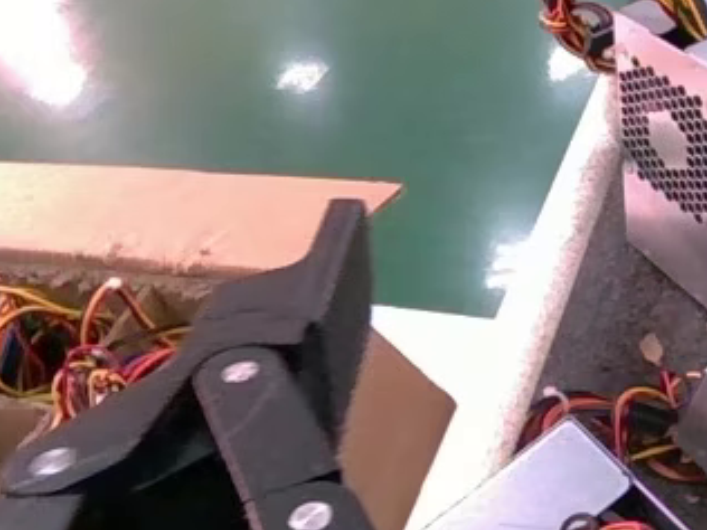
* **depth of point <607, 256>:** 0.565 m
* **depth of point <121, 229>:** 0.607 m
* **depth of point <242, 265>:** 0.546 m
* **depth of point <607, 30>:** 0.522 m
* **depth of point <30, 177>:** 0.718 m
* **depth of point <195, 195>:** 0.649 m
